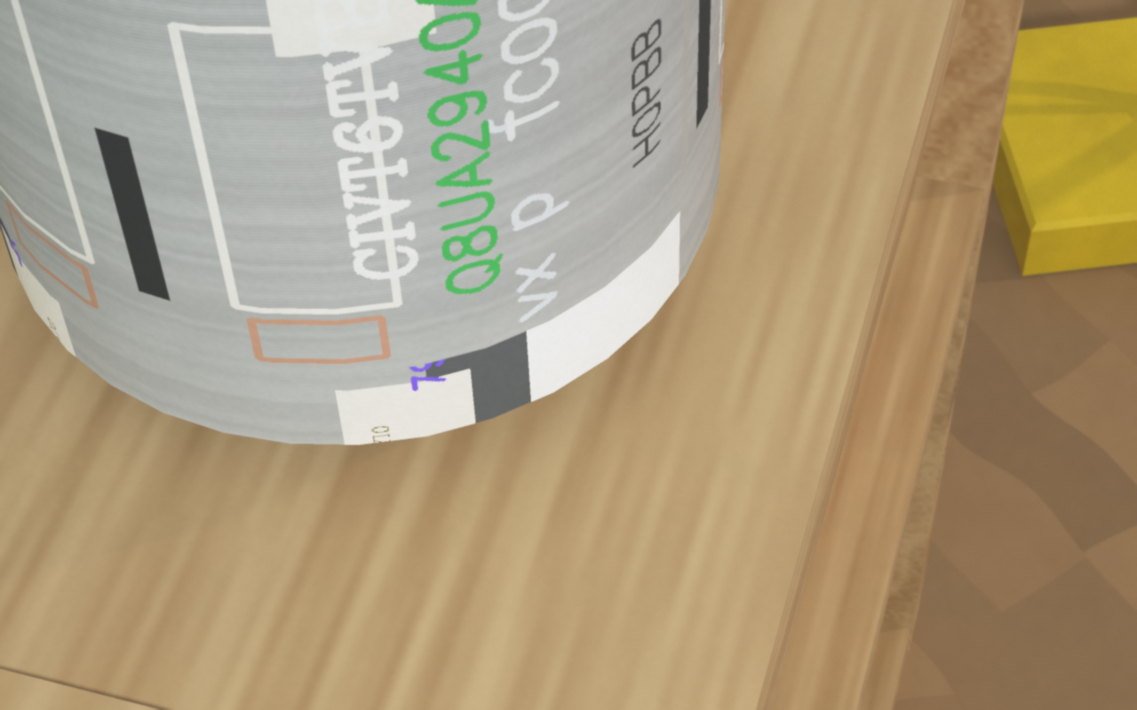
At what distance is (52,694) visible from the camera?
9.41 inches

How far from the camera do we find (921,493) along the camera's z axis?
64.6 centimetres

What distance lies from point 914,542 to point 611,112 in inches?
17.88

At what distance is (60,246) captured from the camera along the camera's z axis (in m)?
0.240

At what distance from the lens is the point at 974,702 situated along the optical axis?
70.3cm

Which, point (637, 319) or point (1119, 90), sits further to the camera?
point (1119, 90)

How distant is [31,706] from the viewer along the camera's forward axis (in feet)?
0.781

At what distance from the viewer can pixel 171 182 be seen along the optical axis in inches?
8.67

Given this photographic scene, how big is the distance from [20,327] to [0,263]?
11 millimetres

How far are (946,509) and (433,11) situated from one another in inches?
22.25

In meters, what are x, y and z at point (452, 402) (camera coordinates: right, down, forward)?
(-0.013, 0.005, 0.248)

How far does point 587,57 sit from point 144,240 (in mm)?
48

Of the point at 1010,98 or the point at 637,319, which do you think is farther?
the point at 1010,98

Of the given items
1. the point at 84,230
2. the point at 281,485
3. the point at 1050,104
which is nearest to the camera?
the point at 84,230

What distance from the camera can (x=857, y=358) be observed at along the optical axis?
27.1 centimetres

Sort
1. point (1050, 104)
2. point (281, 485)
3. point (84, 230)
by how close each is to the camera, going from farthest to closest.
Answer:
point (1050, 104), point (281, 485), point (84, 230)

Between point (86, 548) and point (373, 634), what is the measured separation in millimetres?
34

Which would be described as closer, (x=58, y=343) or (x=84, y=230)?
(x=84, y=230)

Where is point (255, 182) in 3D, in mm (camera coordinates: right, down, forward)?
(-30, -16, 218)

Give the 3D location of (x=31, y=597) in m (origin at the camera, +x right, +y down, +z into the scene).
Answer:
(-0.058, 0.026, 0.247)

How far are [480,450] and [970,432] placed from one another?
0.528 metres

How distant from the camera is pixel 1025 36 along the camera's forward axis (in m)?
0.842

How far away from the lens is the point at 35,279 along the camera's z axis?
0.254 metres
